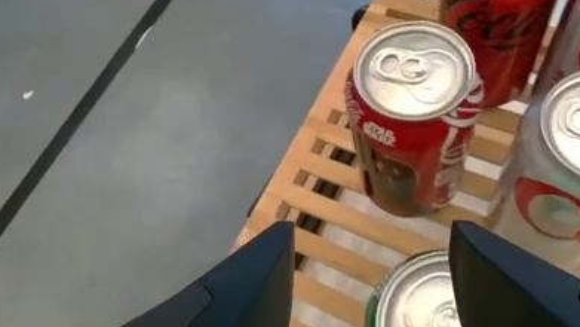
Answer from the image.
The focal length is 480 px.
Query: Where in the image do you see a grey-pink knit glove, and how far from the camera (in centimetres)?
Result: no grey-pink knit glove in this image
Query: Where in the image do you see a dark red can, and how far from the camera (in centimetres)?
Result: (x=419, y=113), 20.7 cm
